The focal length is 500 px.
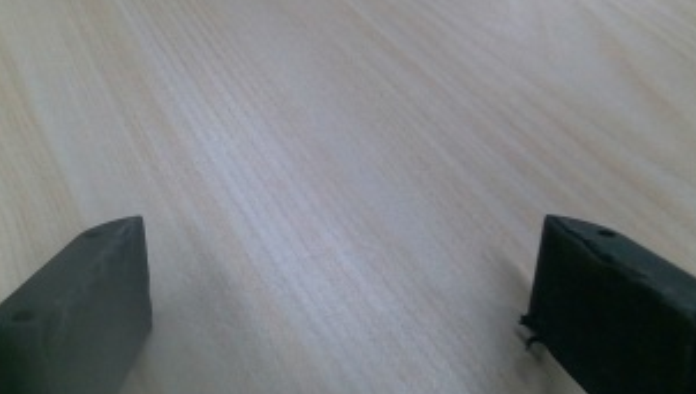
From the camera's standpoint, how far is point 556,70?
143 mm

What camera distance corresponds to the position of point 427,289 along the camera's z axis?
0.351 feet

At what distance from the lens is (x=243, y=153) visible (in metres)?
0.12

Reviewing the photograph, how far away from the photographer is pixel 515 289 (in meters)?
0.11

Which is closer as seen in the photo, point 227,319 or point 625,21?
point 227,319

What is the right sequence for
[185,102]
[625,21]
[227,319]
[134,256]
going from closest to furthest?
[134,256] → [227,319] → [185,102] → [625,21]

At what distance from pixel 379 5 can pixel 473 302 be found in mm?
93

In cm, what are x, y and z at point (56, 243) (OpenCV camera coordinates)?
(-6.5, 1.0, 10.5)

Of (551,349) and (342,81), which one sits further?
(342,81)

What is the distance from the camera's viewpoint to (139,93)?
12.9 cm

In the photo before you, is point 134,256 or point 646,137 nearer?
point 134,256

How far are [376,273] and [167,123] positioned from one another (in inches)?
2.55

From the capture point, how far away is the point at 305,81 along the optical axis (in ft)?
0.44

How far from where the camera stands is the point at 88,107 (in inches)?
4.92

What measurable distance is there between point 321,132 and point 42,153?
69 mm

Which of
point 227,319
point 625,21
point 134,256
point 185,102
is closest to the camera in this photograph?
point 134,256

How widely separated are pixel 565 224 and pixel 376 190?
0.04 m

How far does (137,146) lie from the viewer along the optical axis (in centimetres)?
12.0

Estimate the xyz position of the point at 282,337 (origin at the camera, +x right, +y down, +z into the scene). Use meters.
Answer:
(-0.013, 0.028, 0.099)

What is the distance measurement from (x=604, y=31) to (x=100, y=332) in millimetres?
154

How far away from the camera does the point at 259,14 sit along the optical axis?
0.482ft

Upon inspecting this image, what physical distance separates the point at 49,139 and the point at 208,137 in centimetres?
4.0

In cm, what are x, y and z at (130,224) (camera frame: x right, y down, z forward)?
(-3.5, 0.4, 7.8)
